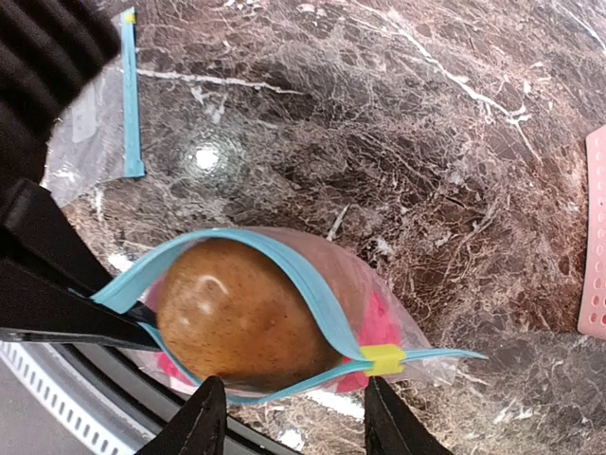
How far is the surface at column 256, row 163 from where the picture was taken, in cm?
I'd say 24 cm.

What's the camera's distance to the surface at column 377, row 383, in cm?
Somewhere near 9 cm.

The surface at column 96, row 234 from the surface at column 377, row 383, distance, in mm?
Around 245 mm, point to point.

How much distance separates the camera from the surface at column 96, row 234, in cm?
It's about 24 cm away.

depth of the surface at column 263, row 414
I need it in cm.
I'd estimate 21 cm.

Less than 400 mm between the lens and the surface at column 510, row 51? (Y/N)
Y

